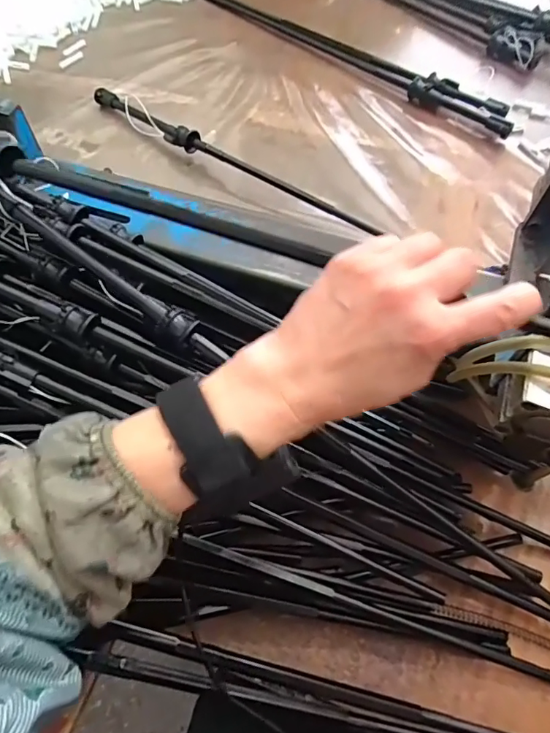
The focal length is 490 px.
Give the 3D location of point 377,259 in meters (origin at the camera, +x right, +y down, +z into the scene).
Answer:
(0.051, -0.053, 0.241)

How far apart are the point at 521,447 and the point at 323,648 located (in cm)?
21.4

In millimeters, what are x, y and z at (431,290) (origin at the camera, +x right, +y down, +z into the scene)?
(73, -35, 226)

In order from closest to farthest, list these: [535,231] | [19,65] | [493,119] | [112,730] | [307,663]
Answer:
[307,663], [535,231], [493,119], [19,65], [112,730]

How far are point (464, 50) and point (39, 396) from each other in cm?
80.9

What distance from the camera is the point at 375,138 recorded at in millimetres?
660

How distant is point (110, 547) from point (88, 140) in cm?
63.0

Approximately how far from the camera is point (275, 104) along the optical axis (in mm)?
702

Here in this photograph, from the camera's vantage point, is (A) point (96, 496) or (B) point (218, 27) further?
(B) point (218, 27)

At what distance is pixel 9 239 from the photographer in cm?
41.9

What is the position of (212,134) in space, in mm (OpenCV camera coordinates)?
(-87, -323, 672)

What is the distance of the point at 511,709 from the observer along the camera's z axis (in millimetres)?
359

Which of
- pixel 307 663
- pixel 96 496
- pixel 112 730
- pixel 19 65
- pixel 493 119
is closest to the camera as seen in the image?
pixel 96 496

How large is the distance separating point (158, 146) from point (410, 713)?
680 millimetres

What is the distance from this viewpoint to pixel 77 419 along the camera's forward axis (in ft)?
0.784

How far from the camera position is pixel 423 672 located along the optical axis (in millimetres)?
373

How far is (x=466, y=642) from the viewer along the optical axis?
378mm

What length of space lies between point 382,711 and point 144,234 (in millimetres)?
431

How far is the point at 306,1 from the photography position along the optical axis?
0.814 m

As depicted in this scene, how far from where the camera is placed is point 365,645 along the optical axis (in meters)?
0.381

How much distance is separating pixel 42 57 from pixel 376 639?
0.902 metres

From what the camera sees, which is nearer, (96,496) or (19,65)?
(96,496)
